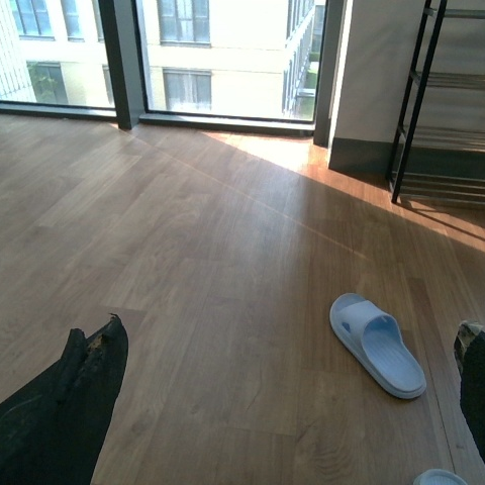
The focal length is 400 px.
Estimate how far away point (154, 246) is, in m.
1.00
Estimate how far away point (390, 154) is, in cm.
139.4
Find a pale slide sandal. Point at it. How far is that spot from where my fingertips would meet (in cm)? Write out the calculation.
Where the fingertips would meet: at (286, 332), depth ≈ 10.2 cm
Pale slide sandal: at (369, 332), depth ≈ 73.8 cm
Ahead = object depth - fingertip depth = 73.8 - 10.2 = 63.6 cm
Right of the fingertips ≈ 20.7 cm
Down from the fingertips ≈ 13.4 cm
Distance = sqrt(ahead^2 + right^2 + down^2) = sqrt(63.6^2 + 20.7^2 + 13.4^2) = 68.2 cm
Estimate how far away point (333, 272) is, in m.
0.93
